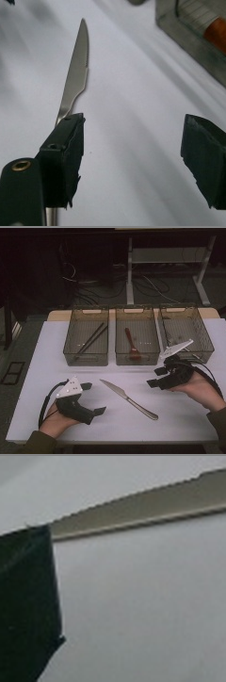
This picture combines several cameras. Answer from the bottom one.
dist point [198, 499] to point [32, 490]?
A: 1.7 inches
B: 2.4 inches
B
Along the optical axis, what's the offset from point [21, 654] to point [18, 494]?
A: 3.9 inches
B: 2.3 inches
A
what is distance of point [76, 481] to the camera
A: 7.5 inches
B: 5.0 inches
A
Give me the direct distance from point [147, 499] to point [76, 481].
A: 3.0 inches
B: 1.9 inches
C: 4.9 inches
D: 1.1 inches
D
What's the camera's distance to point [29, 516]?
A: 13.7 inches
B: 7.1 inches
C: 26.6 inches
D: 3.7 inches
B
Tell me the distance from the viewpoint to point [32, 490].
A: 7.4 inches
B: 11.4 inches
A
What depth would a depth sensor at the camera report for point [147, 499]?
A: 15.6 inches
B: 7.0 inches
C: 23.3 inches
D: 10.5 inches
B
